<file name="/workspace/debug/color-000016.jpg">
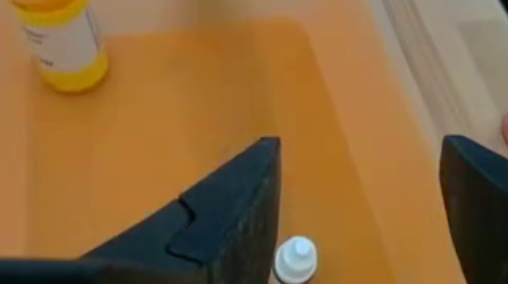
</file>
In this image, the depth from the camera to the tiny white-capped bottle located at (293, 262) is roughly 20.8 cm.
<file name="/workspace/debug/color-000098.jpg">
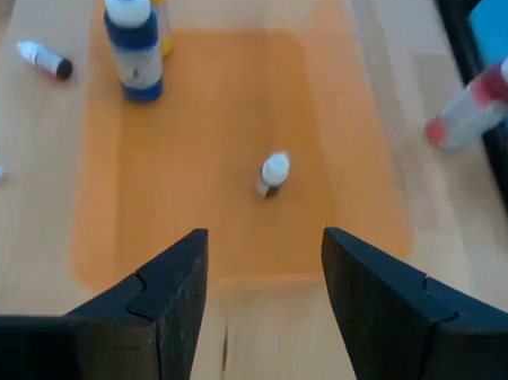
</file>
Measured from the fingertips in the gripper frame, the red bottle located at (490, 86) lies 17.7 cm to the right, 3.2 cm up and 16.5 cm forward.
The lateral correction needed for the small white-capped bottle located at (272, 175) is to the right.
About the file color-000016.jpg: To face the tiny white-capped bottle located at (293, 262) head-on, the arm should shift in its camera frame down.
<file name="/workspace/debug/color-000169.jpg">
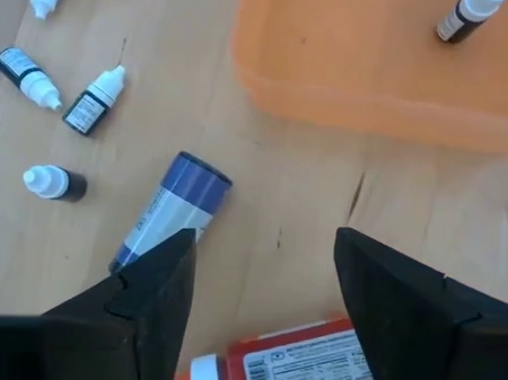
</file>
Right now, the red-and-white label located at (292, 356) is 9.5 cm from the gripper tips.
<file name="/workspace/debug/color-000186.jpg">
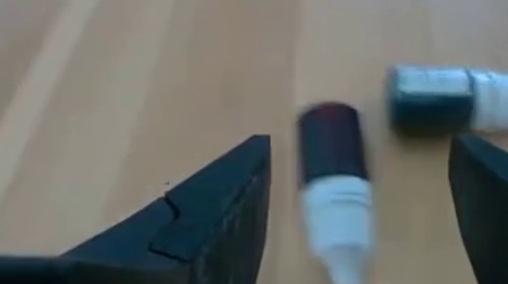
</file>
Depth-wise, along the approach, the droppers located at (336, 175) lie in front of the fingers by 1.4 cm.
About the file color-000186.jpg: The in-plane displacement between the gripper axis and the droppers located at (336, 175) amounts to 0.1 cm to the left and 1.3 cm down.
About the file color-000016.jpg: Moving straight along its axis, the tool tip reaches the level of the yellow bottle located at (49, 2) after 12.5 cm.
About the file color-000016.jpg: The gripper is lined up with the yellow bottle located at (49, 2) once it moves 12.1 cm to the left and 0.7 cm up.
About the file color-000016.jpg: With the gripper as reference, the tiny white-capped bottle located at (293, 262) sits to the left.
